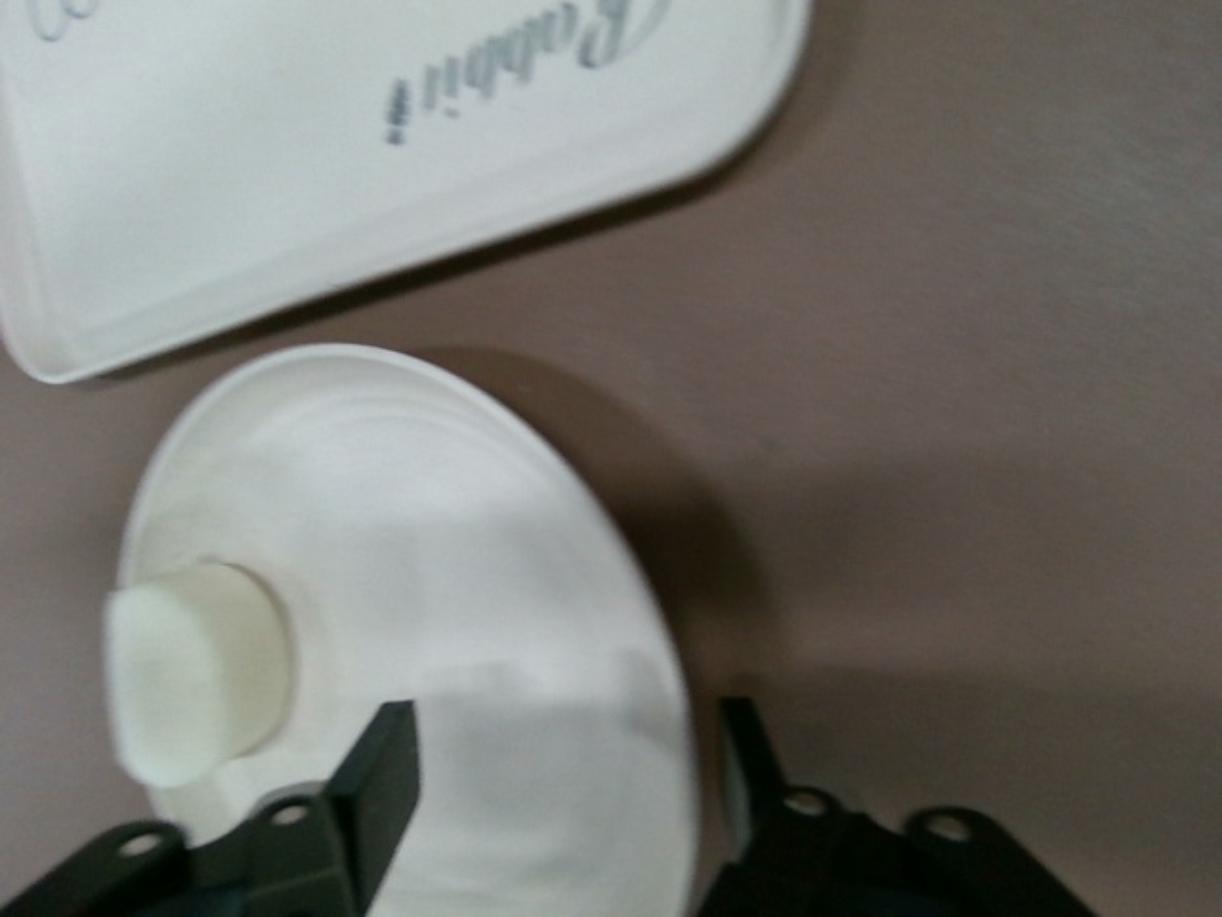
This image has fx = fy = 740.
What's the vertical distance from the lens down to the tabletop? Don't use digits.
Sixteen centimetres.
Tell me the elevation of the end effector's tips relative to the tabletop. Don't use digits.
Three centimetres.
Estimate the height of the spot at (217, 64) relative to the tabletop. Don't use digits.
Zero centimetres.
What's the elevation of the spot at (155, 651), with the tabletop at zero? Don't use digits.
Four centimetres.
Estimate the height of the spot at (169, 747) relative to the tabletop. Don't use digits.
Four centimetres.
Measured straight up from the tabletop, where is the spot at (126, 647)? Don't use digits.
Four centimetres.
